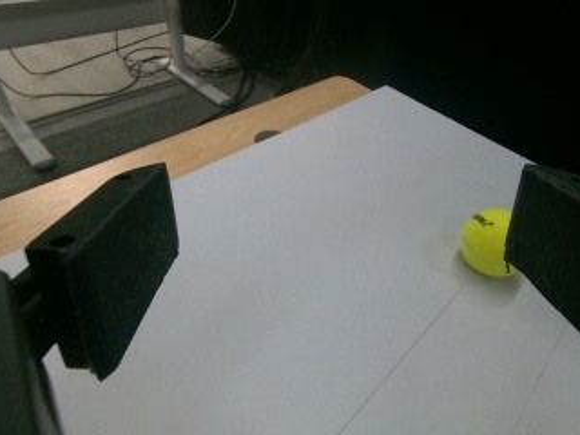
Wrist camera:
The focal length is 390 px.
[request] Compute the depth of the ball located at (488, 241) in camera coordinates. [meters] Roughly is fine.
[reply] 0.35 meters
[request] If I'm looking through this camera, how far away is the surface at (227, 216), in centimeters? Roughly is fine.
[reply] 41 centimeters
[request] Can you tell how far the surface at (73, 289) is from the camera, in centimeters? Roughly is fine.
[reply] 6 centimeters
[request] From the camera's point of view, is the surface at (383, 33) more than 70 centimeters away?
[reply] yes
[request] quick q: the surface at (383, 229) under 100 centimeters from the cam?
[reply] yes
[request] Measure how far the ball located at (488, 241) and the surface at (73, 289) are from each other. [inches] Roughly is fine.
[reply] 14 inches
